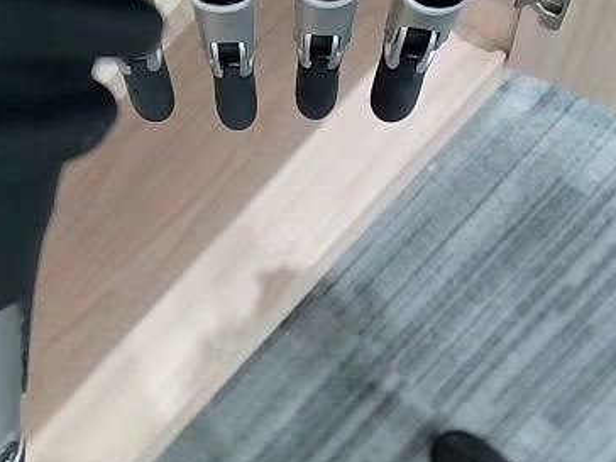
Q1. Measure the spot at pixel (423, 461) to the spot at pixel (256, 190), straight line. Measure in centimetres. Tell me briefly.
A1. Straight-line distance, the spot at pixel (423, 461) to the spot at pixel (256, 190): 35.2 cm.

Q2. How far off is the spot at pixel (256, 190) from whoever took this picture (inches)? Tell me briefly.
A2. In this image, the depth of the spot at pixel (256, 190) is roughly 25.3 in.

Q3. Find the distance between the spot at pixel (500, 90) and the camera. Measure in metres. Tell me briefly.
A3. The spot at pixel (500, 90) appears at a camera distance of 0.704 m.

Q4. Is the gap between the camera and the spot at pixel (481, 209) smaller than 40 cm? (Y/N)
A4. N

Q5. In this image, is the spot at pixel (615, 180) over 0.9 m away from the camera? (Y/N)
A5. N

